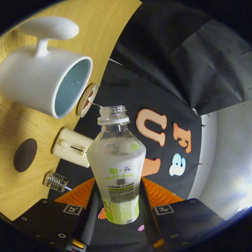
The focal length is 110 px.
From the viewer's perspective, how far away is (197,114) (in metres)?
1.416

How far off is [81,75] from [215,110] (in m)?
1.772

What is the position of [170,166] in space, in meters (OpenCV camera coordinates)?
(0.375, 0.379, 0.838)

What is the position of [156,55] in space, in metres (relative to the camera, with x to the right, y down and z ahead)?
(0.269, -0.703, 0.783)

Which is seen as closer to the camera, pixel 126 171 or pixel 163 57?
pixel 126 171

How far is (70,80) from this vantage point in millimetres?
103

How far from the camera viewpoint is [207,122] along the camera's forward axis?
156.8cm

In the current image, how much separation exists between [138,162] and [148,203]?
4.6 cm

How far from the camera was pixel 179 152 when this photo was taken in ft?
3.091

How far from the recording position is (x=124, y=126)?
0.104 m

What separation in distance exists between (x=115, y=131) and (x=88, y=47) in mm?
261

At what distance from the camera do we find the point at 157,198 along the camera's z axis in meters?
0.085

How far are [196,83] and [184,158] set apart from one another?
89.3 centimetres

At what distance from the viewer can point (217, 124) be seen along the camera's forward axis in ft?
6.311

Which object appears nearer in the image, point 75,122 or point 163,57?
point 75,122

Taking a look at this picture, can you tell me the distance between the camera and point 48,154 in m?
0.313

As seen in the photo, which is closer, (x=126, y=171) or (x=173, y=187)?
(x=126, y=171)

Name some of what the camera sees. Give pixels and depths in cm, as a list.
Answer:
- uncapped juice bottle (117, 157): 8.8 cm
